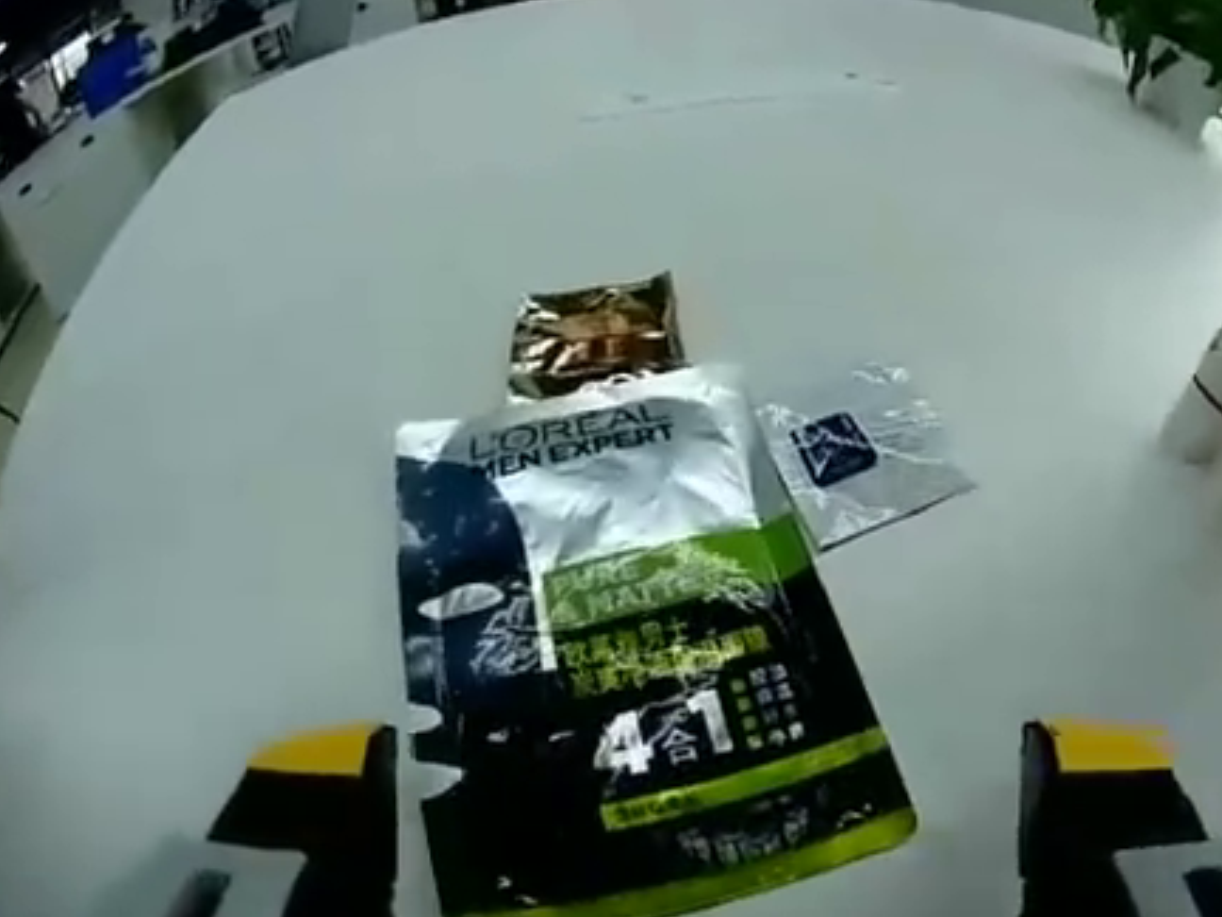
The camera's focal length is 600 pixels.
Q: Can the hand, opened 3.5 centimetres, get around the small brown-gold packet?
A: no
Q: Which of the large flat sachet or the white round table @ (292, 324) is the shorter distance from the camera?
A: the large flat sachet
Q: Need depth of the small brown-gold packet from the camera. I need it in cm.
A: 22.0 centimetres
